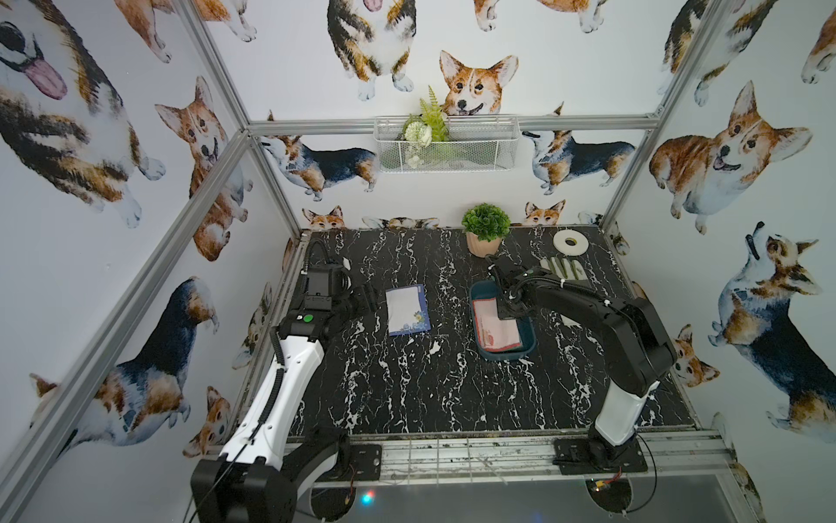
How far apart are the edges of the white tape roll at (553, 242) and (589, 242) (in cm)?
12.8
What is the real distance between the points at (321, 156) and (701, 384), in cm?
124.8
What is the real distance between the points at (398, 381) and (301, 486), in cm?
38.0
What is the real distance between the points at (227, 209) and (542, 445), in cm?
99.5
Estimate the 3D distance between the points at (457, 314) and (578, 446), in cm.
45.1
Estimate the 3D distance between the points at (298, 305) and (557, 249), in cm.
89.9
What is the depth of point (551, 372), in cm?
88.9
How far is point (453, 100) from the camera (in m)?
0.916
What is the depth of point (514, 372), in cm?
88.5
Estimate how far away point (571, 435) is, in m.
0.797
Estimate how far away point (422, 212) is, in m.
1.227
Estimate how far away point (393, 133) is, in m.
0.941
